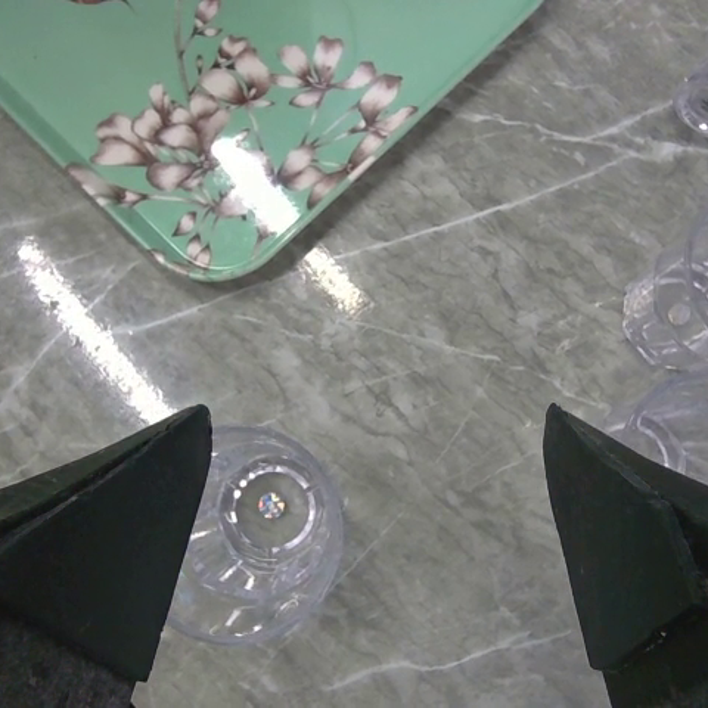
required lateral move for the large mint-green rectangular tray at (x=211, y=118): left
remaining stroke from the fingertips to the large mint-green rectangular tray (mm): 242
